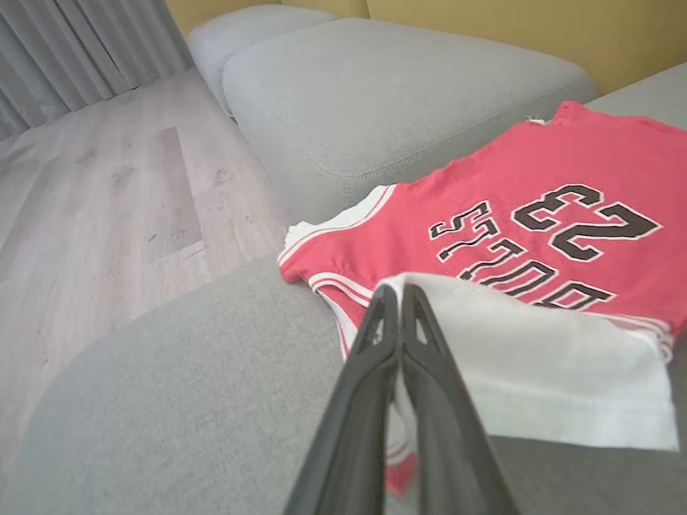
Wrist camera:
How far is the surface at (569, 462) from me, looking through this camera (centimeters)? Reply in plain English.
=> Seen from the camera, the surface at (569, 462) lies at a depth of 17.2 cm.
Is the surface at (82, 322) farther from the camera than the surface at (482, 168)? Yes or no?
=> Yes
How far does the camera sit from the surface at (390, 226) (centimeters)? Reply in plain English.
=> The surface at (390, 226) sits 35.4 cm from the camera.
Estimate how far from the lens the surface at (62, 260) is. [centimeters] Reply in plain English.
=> In camera coordinates, the surface at (62, 260) has a depth of 130.4 cm.
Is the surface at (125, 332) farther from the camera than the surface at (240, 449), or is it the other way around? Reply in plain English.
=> Checking the surface at (125, 332) against the surface at (240, 449), the farther from the camera turns out to be the surface at (125, 332).
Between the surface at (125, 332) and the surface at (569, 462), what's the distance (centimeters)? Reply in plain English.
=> The surface at (125, 332) and the surface at (569, 462) sit about 39.8 cm from each other.
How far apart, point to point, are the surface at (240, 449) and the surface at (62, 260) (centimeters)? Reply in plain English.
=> The surface at (62, 260) lies at a distance from the surface at (240, 449) of about 135.4 cm.
